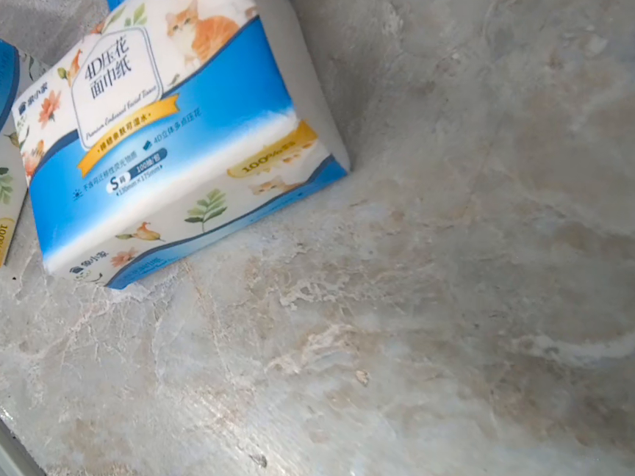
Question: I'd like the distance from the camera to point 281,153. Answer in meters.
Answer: 0.196 meters.

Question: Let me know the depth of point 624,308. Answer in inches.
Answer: 7.8 inches.

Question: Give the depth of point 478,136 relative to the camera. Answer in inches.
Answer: 8.8 inches.

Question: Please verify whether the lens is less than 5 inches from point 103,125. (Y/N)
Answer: N.

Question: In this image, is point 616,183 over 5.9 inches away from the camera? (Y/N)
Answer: Y.

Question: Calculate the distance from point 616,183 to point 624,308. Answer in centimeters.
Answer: 4.1 centimeters.

